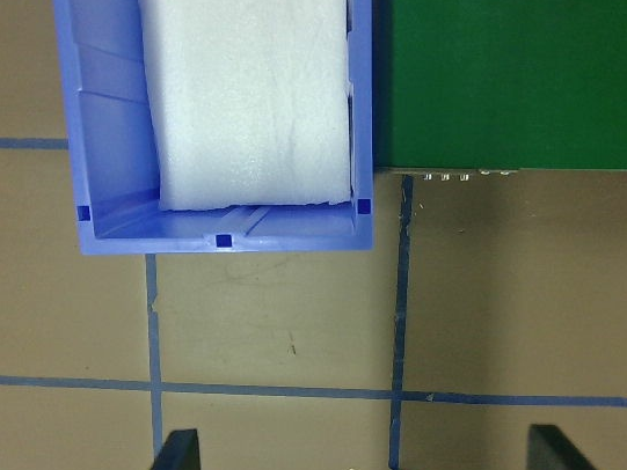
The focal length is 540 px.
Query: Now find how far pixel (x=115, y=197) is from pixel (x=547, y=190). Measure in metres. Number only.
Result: 0.367
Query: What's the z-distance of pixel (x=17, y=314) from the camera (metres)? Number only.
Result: 0.533
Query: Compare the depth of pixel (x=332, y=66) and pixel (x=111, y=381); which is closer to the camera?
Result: pixel (x=332, y=66)
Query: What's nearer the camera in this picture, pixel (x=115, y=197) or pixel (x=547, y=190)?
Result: pixel (x=115, y=197)
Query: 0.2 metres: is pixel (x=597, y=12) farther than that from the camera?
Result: Yes.
